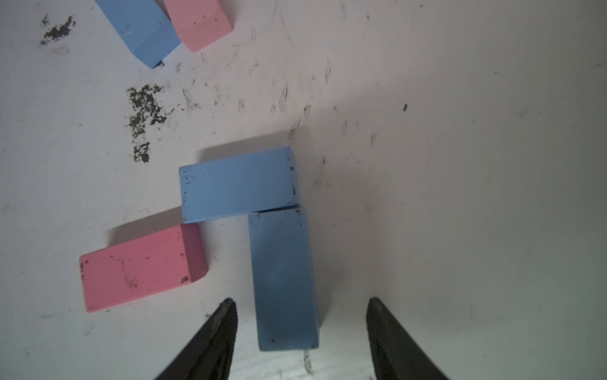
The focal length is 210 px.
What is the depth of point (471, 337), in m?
0.10
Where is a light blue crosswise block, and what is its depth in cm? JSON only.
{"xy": [240, 184], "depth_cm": 10.9}
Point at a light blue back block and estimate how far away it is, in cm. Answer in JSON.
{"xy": [141, 29], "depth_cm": 12.4}
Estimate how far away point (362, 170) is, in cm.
11.6
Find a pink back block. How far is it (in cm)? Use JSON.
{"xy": [196, 22], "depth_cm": 12.0}
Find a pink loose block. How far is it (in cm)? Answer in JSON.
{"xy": [141, 266], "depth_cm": 11.0}
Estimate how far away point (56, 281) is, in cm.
13.1
